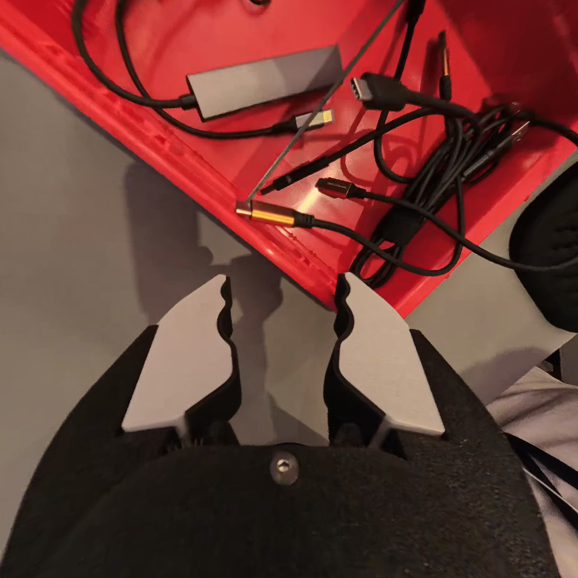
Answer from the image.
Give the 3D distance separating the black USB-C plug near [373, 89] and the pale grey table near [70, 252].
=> 231 mm
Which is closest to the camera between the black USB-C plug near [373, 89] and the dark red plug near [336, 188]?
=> The black USB-C plug
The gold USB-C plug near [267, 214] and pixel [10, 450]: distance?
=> 357 mm
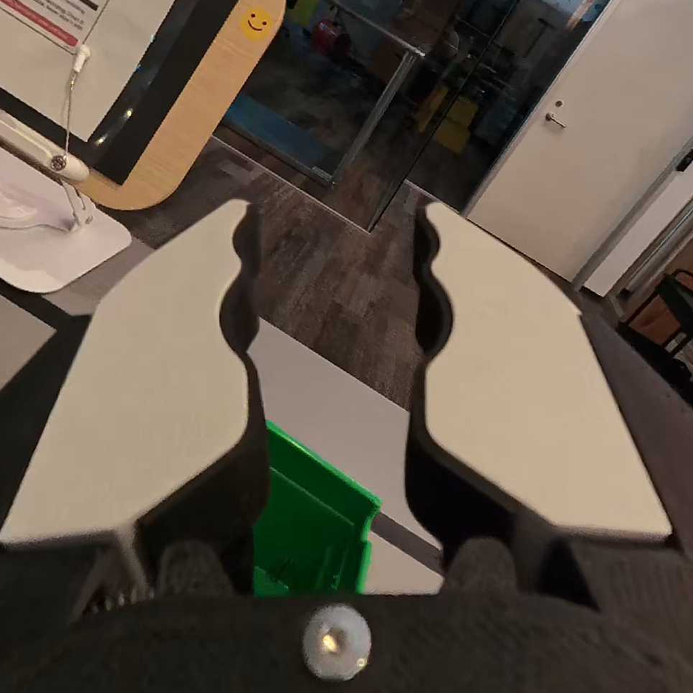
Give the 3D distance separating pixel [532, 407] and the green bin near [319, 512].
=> 351 mm
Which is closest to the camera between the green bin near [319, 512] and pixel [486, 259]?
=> Pixel [486, 259]
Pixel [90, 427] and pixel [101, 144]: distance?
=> 416 mm
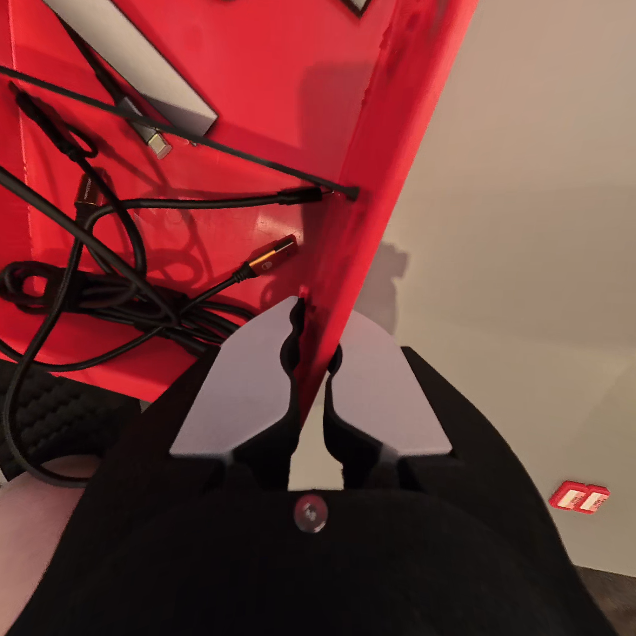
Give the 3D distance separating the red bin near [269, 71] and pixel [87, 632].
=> 194 mm
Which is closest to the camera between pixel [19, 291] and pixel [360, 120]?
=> Pixel [360, 120]
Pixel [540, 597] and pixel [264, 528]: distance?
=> 42 mm
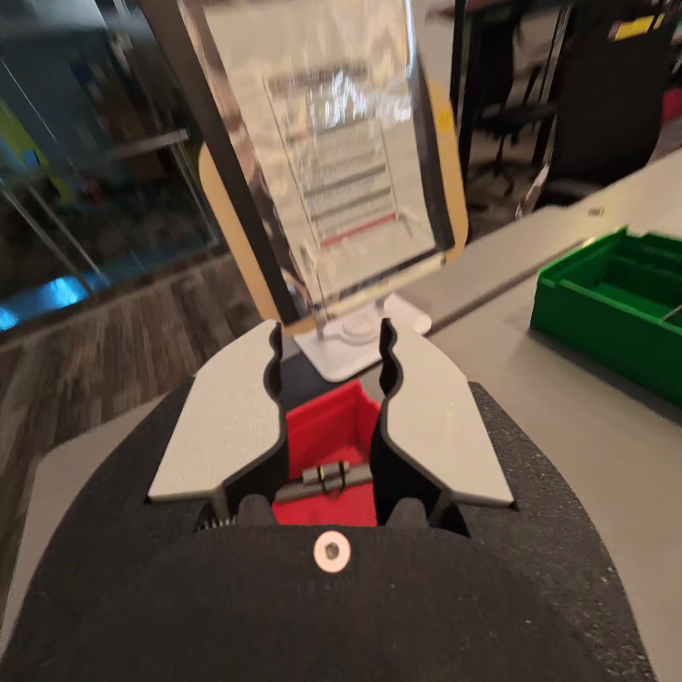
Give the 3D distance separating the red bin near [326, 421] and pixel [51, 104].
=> 5926 mm
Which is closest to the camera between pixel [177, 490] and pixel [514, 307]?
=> Pixel [177, 490]
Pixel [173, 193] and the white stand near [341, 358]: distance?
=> 5367 mm
